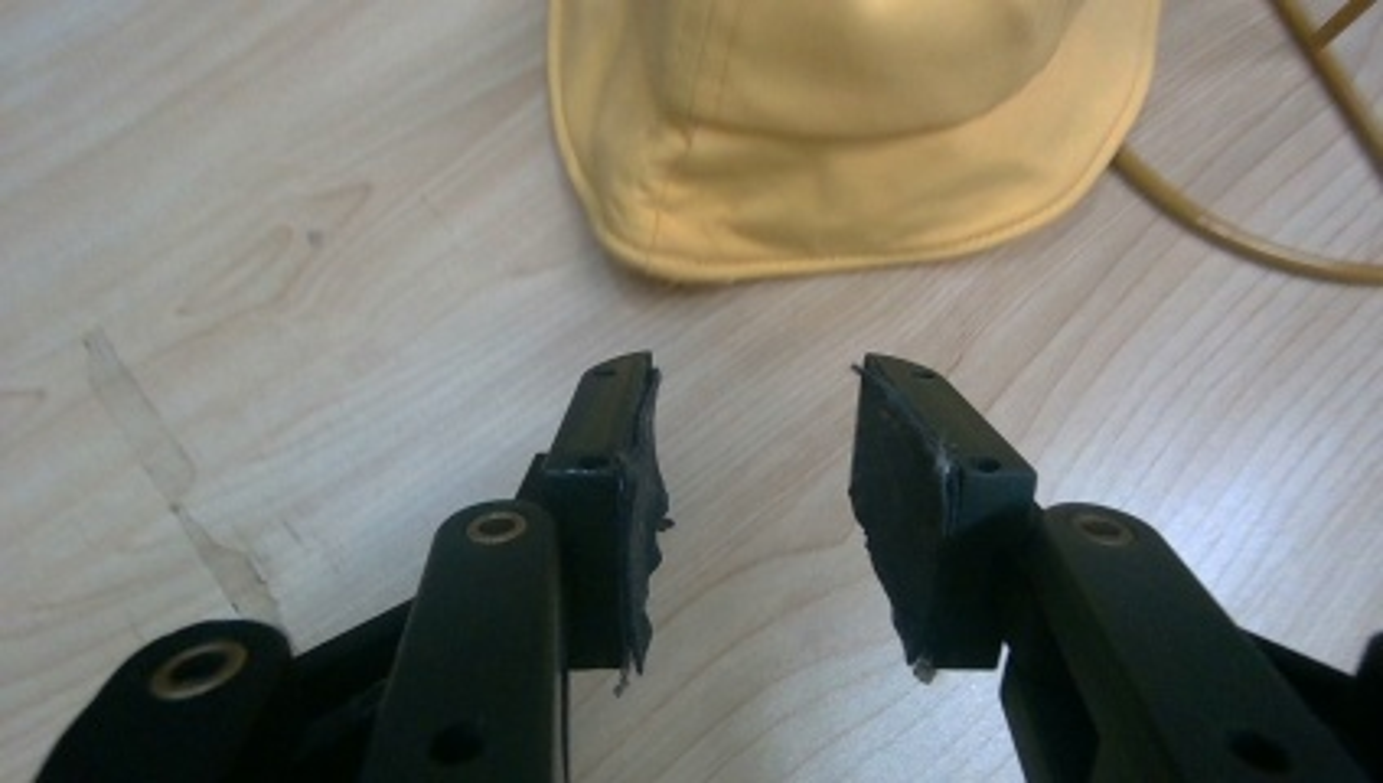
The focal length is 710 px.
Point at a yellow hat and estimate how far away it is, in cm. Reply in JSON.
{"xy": [849, 135], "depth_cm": 16.0}
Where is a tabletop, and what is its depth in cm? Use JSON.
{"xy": [298, 246], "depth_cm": 20.0}
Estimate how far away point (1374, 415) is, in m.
0.185
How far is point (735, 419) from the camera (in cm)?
18.4
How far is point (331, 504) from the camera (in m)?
0.178
